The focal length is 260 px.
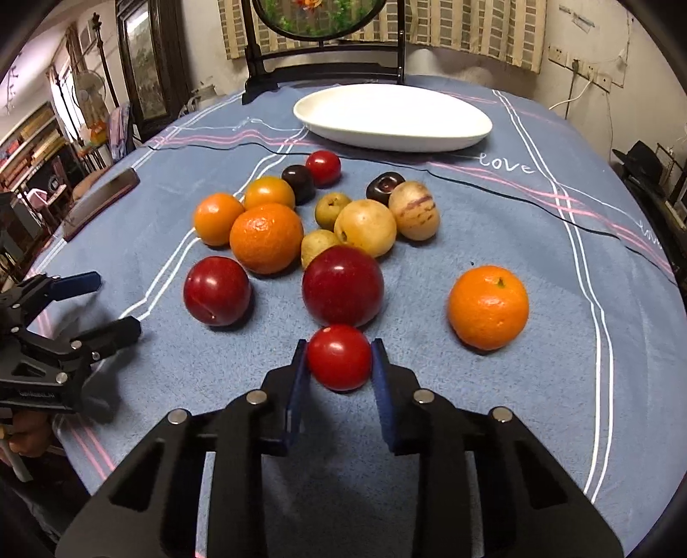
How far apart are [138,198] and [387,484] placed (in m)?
0.38

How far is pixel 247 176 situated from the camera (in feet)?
0.80

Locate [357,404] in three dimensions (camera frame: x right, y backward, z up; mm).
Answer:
(8, -113, -58)

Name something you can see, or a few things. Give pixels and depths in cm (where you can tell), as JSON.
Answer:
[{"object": "white plate", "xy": [430, 133]}, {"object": "counter", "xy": [558, 386]}, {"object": "small red fruit", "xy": [339, 357], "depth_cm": 10.5}]

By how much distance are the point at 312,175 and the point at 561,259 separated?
0.21 metres

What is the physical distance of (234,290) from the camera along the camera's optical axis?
0.13 meters

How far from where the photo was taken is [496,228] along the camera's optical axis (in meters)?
0.17

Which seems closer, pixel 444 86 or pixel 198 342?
pixel 198 342

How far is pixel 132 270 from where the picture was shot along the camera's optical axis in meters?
0.17

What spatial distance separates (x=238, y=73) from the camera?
104.7 centimetres

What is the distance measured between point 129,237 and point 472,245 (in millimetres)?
311

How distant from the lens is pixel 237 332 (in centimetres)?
14.0

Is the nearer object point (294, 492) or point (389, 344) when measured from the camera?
point (294, 492)

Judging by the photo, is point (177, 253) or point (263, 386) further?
point (177, 253)

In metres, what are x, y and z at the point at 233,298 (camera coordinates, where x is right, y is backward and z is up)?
(-0.054, -0.126, -0.009)

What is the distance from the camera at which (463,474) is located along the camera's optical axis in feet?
0.15

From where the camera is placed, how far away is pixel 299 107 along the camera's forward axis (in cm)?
28.7

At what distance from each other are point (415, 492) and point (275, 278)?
0.459ft
